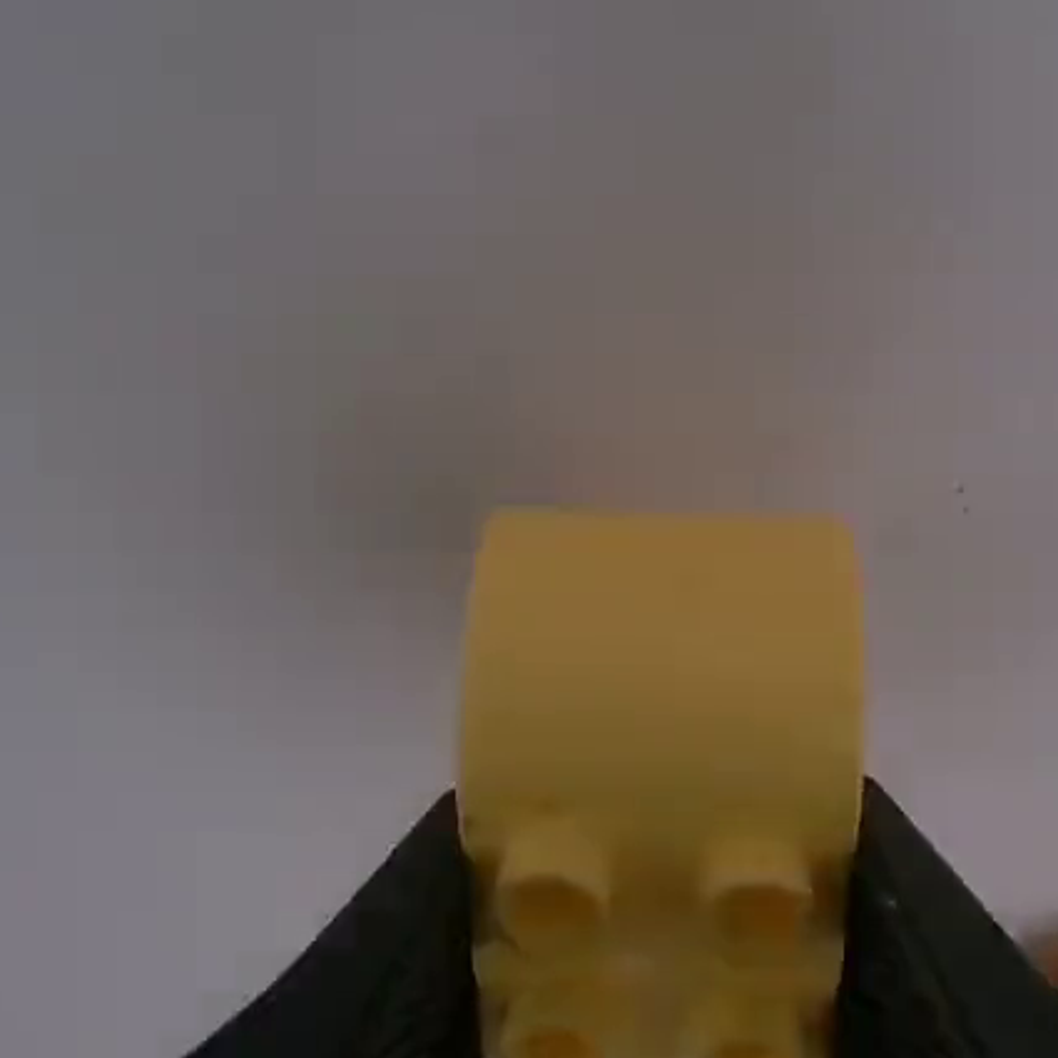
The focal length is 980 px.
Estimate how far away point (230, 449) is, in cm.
11.1
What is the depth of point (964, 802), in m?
0.140
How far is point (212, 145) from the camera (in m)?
0.096
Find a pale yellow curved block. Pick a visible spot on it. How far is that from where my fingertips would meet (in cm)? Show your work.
Where the fingertips would meet: pixel (661, 835), depth ≈ 9.5 cm
Pale yellow curved block: pixel (660, 765), depth ≈ 7.8 cm
Forward = object depth − fingertip depth = 7.8 − 9.5 = -1.7 cm
Right of the fingertips ≈ 0.0 cm
Down from the fingertips ≈ -1.2 cm
Total distance = √(forward² + right² + down²) = √((-1.7)² + 0.0² + (-1.2)²) = 2.1 cm
